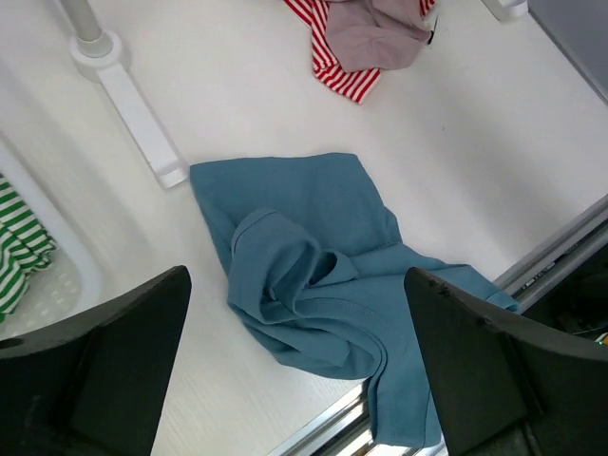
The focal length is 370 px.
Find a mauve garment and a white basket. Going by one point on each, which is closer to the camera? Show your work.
Mauve garment: pixel (370, 33), depth ≈ 45.2 cm
White basket: pixel (64, 290), depth ≈ 36.5 cm
Comparison: 36.5 < 45.2
Closer to the camera: white basket
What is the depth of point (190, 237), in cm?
39.6
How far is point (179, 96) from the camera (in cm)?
43.4
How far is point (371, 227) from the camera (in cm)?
40.9
